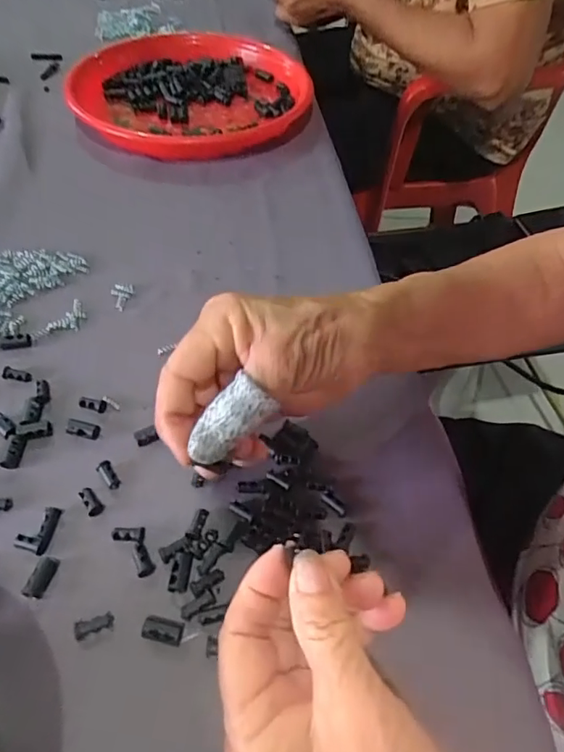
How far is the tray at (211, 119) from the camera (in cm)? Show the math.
Edges: (63, 95), (314, 95)
Actual size ≈ 27.0 cm
Apparent size = 314 - 63 = 251 px
Focal length ≈ 520 px
Depth = focal length · actual size / apparent size = 520 · 27.0 / 251 = 55.9 cm
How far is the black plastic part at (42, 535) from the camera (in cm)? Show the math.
Edges: (53, 507), (33, 554)
Actual size ≈ 2.7 cm
Apparent size = √((53 - 33)² + (554 - 507)²) = 51 px
Depth = focal length · actual size / apparent size = 520 · 2.7 / 51 = 27.5 cm
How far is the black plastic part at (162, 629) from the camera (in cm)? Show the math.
Edges: (142, 625), (182, 635)
Actual size ≈ 2.0 cm
Apparent size = √((182 - 142)² + (635 - 625)²) = 41 px
Depth = focal length · actual size / apparent size = 520 · 2.0 / 41 = 25.4 cm
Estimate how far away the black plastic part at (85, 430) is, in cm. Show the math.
Edges: (66, 425), (100, 433)
Actual size ≈ 2.1 cm
Apparent size = √((100 - 66)² + (433 - 425)²) = 35 px
Depth = focal length · actual size / apparent size = 520 · 2.1 / 35 = 31.2 cm
